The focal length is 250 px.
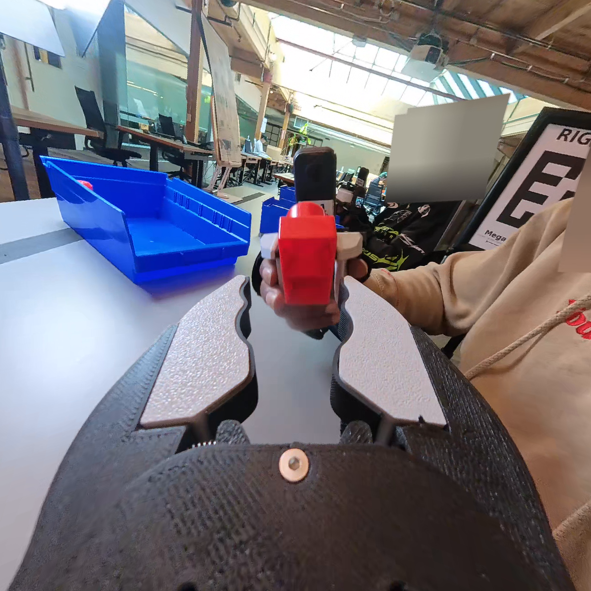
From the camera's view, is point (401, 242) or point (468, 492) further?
point (401, 242)

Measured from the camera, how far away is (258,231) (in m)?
0.76

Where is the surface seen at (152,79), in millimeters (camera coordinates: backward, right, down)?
(-4847, -2795, -4221)

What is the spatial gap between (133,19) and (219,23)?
62.67 inches

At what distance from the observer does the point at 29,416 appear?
7.03 inches

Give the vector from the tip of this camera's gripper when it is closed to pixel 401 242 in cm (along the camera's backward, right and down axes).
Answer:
(-83.7, 42.0, -20.3)

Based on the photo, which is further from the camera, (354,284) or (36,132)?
(36,132)

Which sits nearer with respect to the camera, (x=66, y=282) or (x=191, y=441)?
(x=191, y=441)

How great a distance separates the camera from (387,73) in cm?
499.0

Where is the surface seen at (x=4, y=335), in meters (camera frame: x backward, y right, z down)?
(-0.228, -0.268, 0.037)

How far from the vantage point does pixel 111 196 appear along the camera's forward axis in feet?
1.64

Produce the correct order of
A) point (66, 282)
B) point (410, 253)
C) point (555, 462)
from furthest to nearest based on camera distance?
point (410, 253)
point (66, 282)
point (555, 462)

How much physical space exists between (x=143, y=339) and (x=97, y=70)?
6.80 m

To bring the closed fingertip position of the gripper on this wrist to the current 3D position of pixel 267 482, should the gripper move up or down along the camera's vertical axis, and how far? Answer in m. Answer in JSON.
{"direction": "down", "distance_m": 0.045}

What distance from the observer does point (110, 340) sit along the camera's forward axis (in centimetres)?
25.4

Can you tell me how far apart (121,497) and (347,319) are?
3.11 inches

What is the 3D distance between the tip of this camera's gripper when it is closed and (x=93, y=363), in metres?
0.21

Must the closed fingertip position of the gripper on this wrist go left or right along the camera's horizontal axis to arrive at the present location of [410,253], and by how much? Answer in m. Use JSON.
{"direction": "right", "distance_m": 0.450}

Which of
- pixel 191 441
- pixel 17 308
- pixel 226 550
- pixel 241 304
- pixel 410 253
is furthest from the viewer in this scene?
pixel 410 253

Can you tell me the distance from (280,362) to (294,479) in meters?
0.25

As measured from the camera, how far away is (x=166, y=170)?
4458 mm

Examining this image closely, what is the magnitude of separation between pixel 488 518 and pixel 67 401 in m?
0.26

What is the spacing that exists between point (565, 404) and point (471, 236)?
0.55m

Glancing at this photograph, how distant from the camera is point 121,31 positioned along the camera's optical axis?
4253 millimetres

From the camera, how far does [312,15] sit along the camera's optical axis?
375.5 centimetres

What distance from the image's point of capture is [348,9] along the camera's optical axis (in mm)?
3642

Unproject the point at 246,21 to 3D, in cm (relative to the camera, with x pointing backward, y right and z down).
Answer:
(-488.3, -97.3, -539.2)
